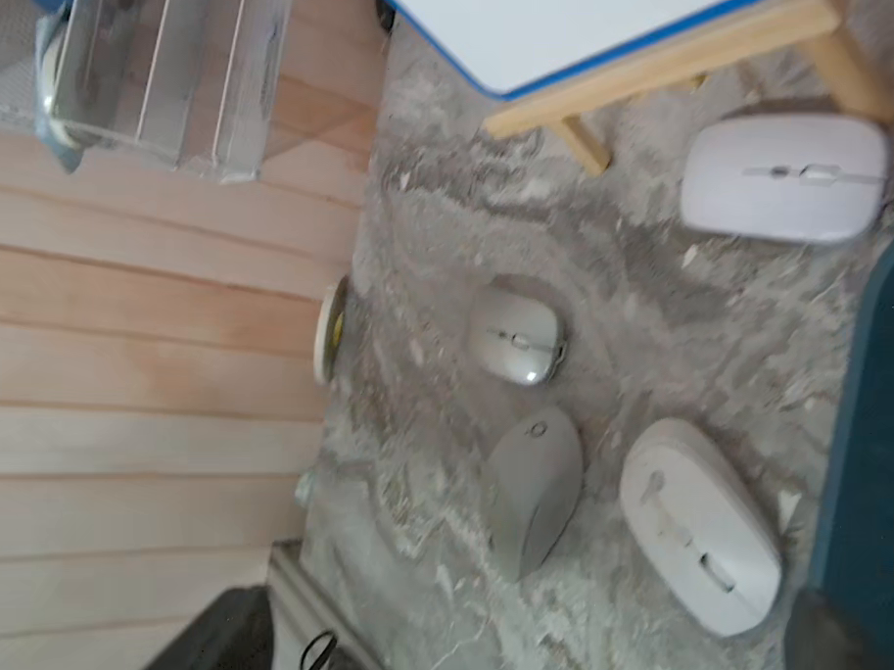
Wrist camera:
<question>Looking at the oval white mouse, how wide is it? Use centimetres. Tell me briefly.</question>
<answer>Width-wise, the oval white mouse comes in at 6 cm.</answer>
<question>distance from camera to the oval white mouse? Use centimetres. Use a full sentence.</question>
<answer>The photo places the oval white mouse at a depth of 32 cm.</answer>
